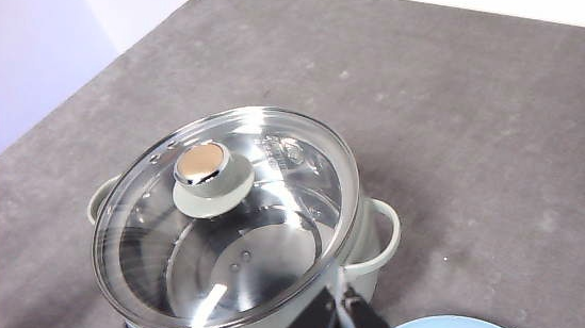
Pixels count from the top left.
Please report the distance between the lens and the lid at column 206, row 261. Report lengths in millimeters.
Approximately 465 mm
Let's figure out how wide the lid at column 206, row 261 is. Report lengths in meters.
Approximately 0.209 m
